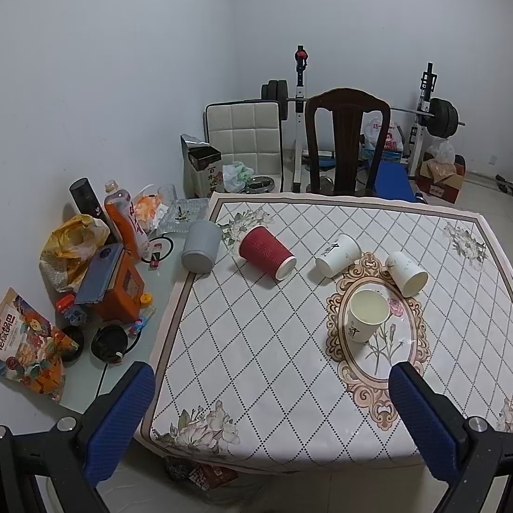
To crop the red ribbed cup located at 261,249 out of this picture while leaving the white paper cup located at 343,251 in, which edge, right or left, should the crop come from?
Left
From the camera's view, which side of the red ribbed cup located at 261,249 should I push, left or right, to slide it toward the white paper cup located at 343,251?
Left
